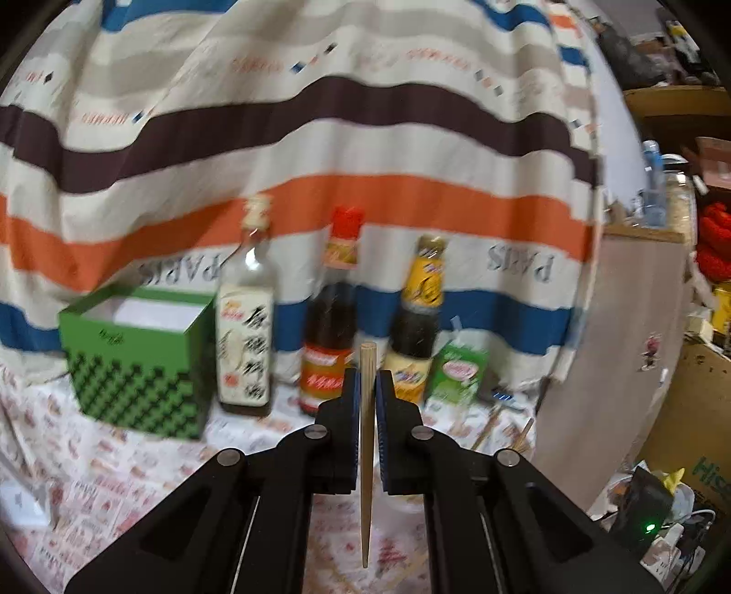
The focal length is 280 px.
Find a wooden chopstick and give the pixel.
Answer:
[366, 439]

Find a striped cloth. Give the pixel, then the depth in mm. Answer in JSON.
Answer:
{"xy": [319, 137], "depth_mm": 265}

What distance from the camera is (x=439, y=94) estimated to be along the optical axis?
258 millimetres

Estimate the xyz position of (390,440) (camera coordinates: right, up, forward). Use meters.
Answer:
(0.008, -0.041, 0.078)

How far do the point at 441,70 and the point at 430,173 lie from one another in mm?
146

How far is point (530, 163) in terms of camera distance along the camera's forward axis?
0.963 ft

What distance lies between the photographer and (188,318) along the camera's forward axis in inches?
9.21

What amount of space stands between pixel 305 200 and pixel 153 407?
0.274 meters

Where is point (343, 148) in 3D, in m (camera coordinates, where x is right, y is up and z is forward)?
(-0.024, 0.183, 0.291)

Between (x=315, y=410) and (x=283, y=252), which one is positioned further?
(x=315, y=410)

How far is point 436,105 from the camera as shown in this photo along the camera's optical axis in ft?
0.866

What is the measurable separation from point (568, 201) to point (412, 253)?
0.224m

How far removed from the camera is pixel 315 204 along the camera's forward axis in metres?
0.288

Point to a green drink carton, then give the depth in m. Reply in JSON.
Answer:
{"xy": [457, 373], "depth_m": 0.363}

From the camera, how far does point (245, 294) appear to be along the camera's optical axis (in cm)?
26.4

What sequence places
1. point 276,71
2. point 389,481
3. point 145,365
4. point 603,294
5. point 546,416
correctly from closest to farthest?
point 389,481 < point 145,365 < point 276,71 < point 603,294 < point 546,416

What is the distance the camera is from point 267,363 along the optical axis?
0.958 feet

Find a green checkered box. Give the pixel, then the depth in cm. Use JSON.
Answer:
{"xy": [136, 361], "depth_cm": 19.6}

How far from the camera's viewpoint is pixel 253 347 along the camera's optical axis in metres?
0.281

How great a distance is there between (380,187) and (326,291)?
139mm

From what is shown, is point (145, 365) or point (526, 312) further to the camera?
point (526, 312)
